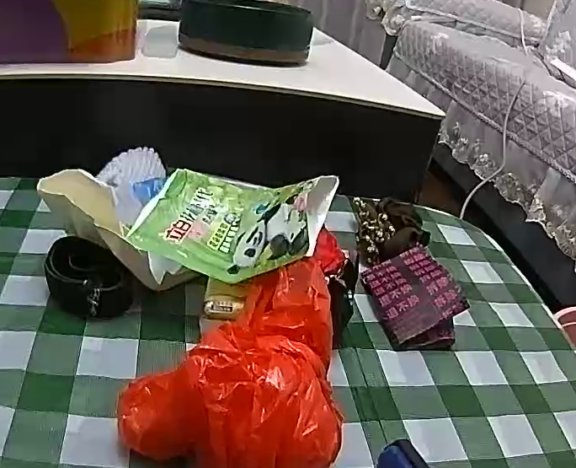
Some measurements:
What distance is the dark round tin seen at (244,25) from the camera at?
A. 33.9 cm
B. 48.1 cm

B.

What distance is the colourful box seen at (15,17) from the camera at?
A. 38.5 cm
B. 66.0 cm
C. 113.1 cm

A.

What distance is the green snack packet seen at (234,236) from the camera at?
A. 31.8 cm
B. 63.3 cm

A.

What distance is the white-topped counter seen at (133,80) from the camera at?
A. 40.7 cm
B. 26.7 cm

A.

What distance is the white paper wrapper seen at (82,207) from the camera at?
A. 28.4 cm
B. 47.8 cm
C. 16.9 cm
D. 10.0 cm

A.

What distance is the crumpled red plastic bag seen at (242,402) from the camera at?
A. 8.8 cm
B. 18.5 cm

B.

